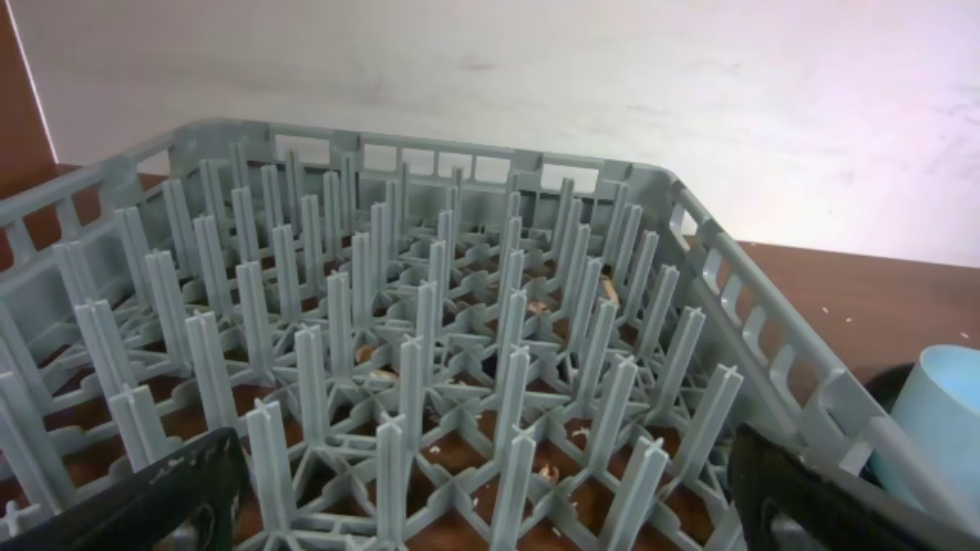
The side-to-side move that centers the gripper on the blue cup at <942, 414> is 0.241 metres to the right.
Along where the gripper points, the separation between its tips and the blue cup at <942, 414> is 0.134 metres.
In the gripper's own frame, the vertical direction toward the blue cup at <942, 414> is down.
